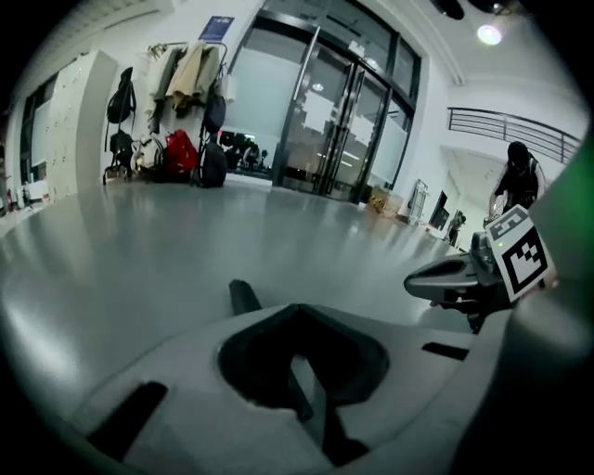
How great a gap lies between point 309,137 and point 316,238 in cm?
190.8

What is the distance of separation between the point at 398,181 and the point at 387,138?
1.017 metres

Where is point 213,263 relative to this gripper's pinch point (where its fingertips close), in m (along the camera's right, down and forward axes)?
(-0.250, 0.031, 0.255)

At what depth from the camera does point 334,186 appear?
2410 mm

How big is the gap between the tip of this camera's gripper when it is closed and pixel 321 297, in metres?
0.288

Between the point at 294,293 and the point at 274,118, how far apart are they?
221.5 cm

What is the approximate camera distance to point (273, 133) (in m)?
1.716

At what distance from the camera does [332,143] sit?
203.0 centimetres

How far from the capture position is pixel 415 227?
2732 mm

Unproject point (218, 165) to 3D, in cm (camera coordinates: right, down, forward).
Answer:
(-73.6, -64.7, 112.0)

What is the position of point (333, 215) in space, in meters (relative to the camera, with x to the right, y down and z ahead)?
(0.351, -0.188, 1.331)

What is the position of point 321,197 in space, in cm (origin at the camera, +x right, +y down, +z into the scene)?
(41.0, -64.9, 232.8)

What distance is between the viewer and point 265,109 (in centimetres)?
150.7

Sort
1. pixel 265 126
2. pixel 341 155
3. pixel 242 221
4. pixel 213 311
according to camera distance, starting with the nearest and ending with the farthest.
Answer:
pixel 213 311 → pixel 242 221 → pixel 265 126 → pixel 341 155

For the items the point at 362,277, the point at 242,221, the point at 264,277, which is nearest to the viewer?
the point at 264,277

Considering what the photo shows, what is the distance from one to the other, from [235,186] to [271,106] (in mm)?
1309

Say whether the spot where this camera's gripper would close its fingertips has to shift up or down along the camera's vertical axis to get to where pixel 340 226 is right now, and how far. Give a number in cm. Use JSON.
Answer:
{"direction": "up", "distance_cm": 11.5}

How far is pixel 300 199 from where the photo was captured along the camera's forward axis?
160.3cm

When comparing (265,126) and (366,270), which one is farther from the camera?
(265,126)

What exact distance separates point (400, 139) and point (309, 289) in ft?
12.734

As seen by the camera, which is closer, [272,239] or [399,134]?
[272,239]

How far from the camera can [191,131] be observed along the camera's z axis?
1.069 metres

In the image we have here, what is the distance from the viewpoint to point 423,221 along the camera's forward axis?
331.2 cm

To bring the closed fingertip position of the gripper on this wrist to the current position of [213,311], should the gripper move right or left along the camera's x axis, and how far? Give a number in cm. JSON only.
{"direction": "left", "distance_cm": 18.3}

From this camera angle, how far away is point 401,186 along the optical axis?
2693 millimetres

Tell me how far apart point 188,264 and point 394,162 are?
3881 millimetres

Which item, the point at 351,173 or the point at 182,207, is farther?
the point at 351,173
